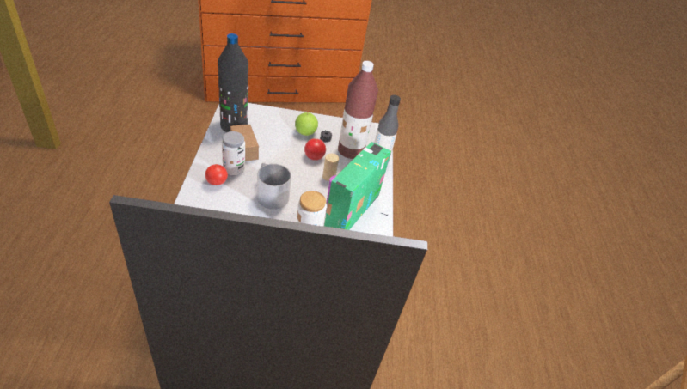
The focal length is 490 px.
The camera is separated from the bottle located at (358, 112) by 1.43 meters.
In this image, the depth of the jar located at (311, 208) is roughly 1.23 meters.
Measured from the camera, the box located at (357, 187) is 1.21 meters away.
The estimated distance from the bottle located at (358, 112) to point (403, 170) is 1.09 meters.
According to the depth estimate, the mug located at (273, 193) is 1.31 meters from the camera.
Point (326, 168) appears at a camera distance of 1.43 meters.
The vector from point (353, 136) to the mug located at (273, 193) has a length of 0.33 meters.
